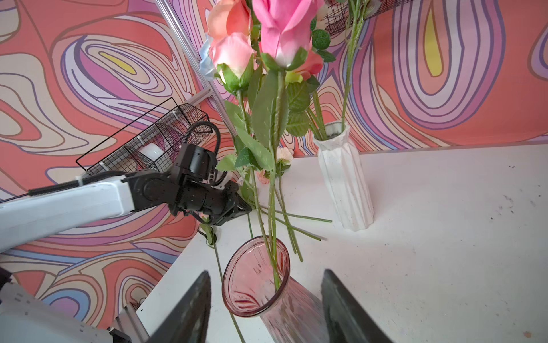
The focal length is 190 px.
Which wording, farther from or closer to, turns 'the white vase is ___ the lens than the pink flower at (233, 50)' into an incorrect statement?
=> closer to
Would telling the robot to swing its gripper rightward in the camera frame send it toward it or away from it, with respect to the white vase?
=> toward it
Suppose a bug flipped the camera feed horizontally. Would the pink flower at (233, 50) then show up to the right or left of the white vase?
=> right
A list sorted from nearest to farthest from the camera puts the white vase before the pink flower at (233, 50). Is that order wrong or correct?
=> wrong
